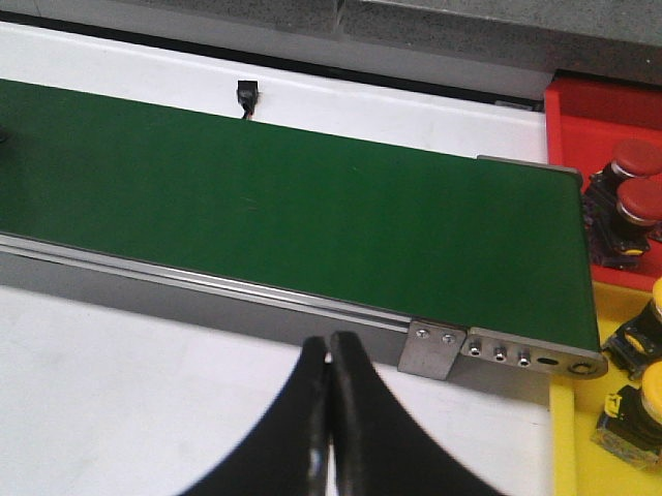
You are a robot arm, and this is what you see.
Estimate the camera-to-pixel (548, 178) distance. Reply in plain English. About 37.8 centimeters.
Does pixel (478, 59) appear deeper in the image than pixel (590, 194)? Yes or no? yes
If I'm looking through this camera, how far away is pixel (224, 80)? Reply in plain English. Roughly 56.1 centimeters.
